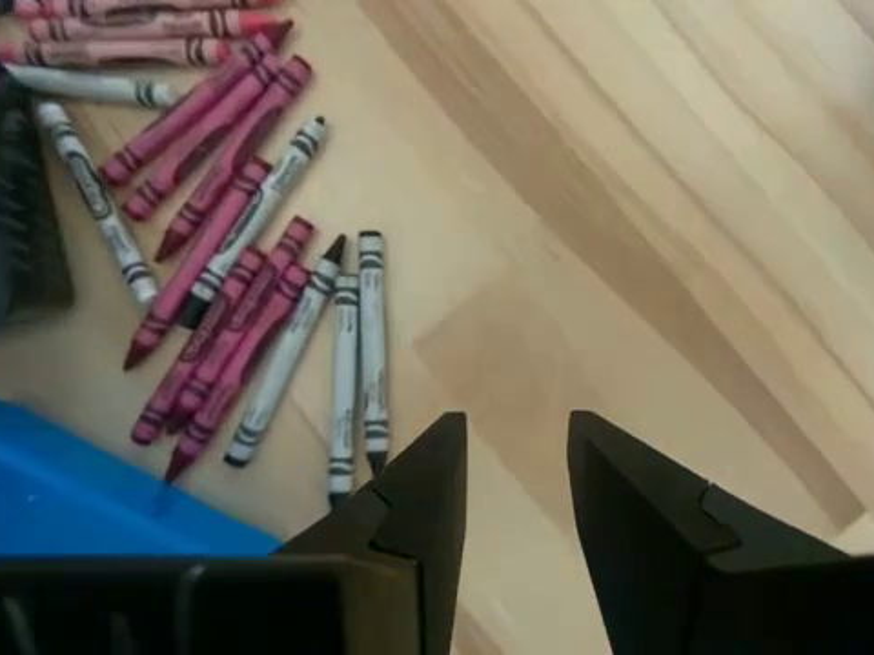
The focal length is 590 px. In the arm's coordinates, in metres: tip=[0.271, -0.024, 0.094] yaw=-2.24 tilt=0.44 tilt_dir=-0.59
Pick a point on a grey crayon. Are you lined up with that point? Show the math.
Grey crayon: at (348, 281)
Going straight down, the gripper lands at: (511, 407)
Gap right in the image ≈ -0.058 m
Gap up in the image ≈ 0.045 m
Image right, in the arm's axes = (cos(yaw), sin(yaw)) = (cos(-2.24), sin(-2.24)) = (-0.620, -0.784)
Image up, in the arm's axes = (-sin(yaw), cos(yaw)) = (0.784, -0.620)
Move = gap right · image right + gap up · image up = -0.058 · (-0.620, -0.784) + 0.045 · (0.784, -0.620) = (0.071, 0.018) m
Target = tip + move = (0.271, -0.024) + (0.071, 0.018) = (0.342, -0.006) m
Length of the move = √(0.071² + 0.018²) = 0.073 m
Lined up (within 0.02 m)? 0.073 ≥ 0.02, so no
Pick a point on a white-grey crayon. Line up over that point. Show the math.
White-grey crayon: at (48, 80)
Going straight down, the gripper lands at: (511, 407)
Gap right in the image ≈ -0.173 m
Gap up in the image ≈ 0.120 m
Image right, in the arm's axes = (cos(yaw), sin(yaw)) = (cos(-2.24), sin(-2.24)) = (-0.620, -0.784)
Image up, in the arm's axes = (-sin(yaw), cos(yaw)) = (0.784, -0.620)
Move = gap right · image right + gap up · image up = -0.173 · (-0.620, -0.784) + 0.120 · (0.784, -0.620) = (0.201, 0.061) m
Target = tip + move = (0.271, -0.024) + (0.201, 0.061) = (0.472, 0.037) m
Length of the move = √(0.201² + 0.061²) = 0.210 m
Lined up before moving (within 0.02 m)? 0.210 ≥ 0.02, so no
